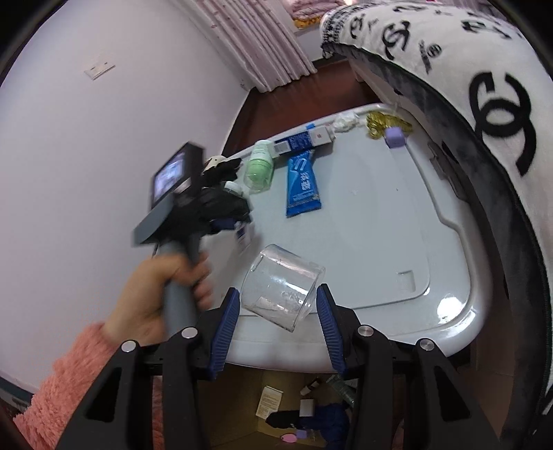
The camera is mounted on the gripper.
Query: I want the one farther from the camera, the cardboard box at 238,408 or point 308,371.
A: the cardboard box at 238,408
B: point 308,371
Result: A
Query: For point 122,190 and point 430,233, which is farther from the camera?
A: point 430,233
B: point 122,190
Result: B
Query: So how far away from us is point 248,289 in this picture?
A: 18.9 centimeters
B: 9.4 centimeters
C: 13.3 centimeters
Result: C
Query: Depth-wise, point 157,79 or point 356,97: which comes first?
A: point 356,97
B: point 157,79
Result: B
Query: What is the true 3D distance from point 356,97 to the cardboard box at 238,408?
A: 156.7 centimeters
B: 292.7 centimeters
C: 83.8 centimeters
Result: A
Query: How far is point 157,79 away from point 248,289?
A: 339.0 centimeters
B: 75.5 centimeters
C: 124.5 centimeters
D: 205.4 centimeters
Result: C
